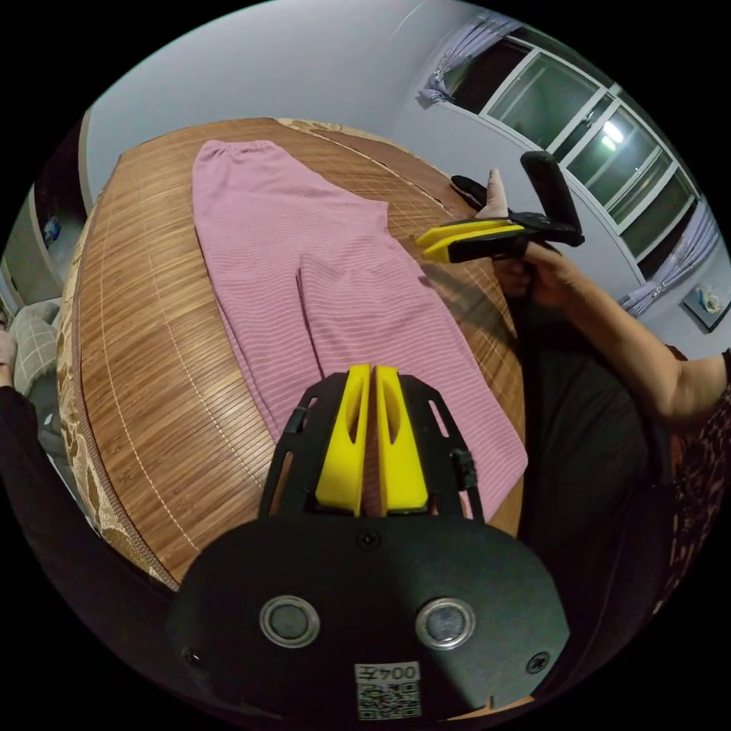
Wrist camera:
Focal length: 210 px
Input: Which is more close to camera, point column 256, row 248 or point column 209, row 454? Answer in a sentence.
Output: I'd say point column 209, row 454.
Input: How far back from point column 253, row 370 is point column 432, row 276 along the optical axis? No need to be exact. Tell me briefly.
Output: About 200 mm.
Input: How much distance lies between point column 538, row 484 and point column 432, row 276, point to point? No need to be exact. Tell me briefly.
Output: Around 444 mm, point to point.
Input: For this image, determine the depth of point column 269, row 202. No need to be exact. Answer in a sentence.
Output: Its depth is about 291 mm.
